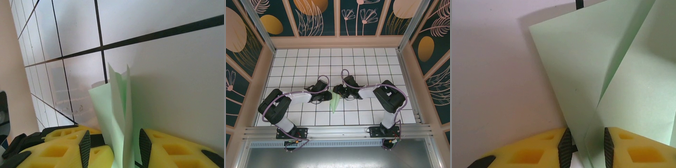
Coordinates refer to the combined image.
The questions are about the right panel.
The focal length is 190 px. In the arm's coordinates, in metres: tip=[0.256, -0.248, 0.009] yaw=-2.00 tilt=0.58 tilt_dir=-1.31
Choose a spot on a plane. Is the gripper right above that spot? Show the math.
Plane: pixel (646, 75)
Where the gripper would land: (585, 133)
Error right in the picture ≈ 0.039 m
Error up in the picture ≈ 0.027 m
Picture right, in the arm's axes = (cos(yaw), sin(yaw)) = (cos(-2.00), sin(-2.00)) = (-0.416, -0.909)
Picture up, in the arm's axes = (-sin(yaw), cos(yaw)) = (0.909, -0.416)
Move = error right * picture right + error up * picture up = 0.039 * (-0.416, -0.909) + 0.027 * (0.909, -0.416) = (0.008, -0.047) m
Target = tip + move = (0.256, -0.248) + (0.008, -0.047) = (0.264, -0.295) m
Length of the move = sqrt(0.008^2 + (-0.047)^2) = 0.048 m
Lined up (within 0.02 m)? 0.048 >= 0.02, so no
